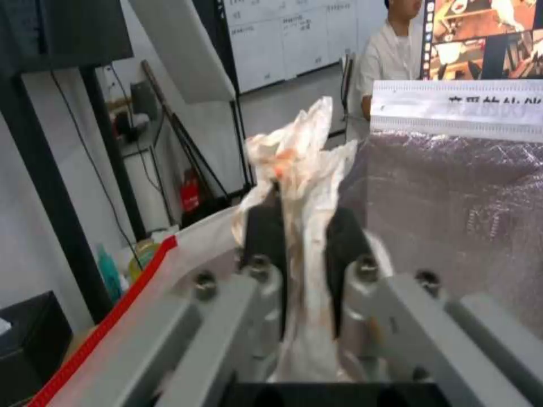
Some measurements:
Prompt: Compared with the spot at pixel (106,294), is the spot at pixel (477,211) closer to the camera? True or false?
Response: True.

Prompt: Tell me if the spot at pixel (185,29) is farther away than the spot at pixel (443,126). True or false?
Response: True.

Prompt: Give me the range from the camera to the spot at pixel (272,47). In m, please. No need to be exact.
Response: 2.59 m.

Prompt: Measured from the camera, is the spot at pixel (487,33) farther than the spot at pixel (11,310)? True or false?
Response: True.

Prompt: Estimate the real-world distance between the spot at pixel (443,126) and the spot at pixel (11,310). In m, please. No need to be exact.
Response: 0.76 m.

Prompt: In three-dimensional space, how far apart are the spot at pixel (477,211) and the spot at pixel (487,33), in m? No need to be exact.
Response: 1.07 m.

